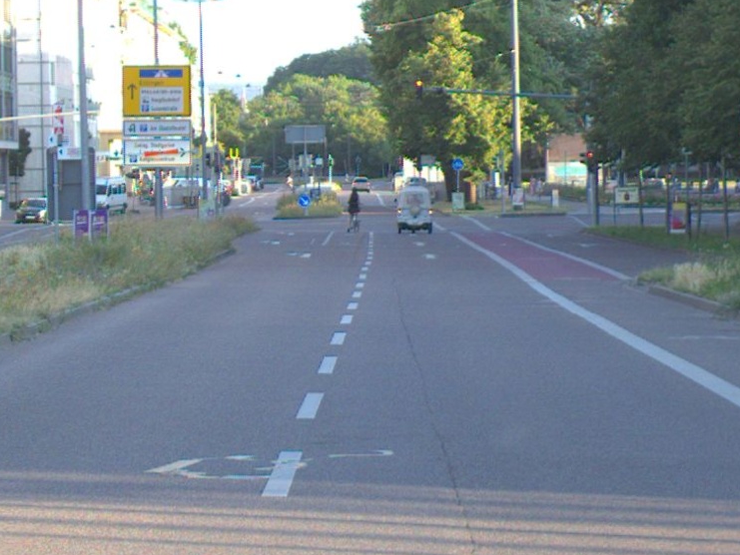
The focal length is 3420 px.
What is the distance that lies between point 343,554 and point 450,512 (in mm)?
2197

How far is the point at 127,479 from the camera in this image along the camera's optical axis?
61.9 feet

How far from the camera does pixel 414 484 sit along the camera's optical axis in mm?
18795

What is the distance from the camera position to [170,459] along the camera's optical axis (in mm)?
20552

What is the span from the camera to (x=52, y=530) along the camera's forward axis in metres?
15.9

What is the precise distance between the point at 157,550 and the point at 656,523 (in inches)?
113

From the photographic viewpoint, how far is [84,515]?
16.7 metres

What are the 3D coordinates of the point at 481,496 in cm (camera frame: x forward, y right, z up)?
(1809, 59, -115)

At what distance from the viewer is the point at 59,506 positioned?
679 inches

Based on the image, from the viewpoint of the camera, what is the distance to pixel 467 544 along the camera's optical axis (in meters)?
15.5

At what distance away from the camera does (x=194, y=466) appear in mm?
19866

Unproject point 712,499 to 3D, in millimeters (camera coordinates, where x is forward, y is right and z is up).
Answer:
(17980, 1790, -1156)

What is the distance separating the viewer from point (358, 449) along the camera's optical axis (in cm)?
2146

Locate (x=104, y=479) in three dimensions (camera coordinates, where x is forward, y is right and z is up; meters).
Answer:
(18.86, -1.46, -1.11)
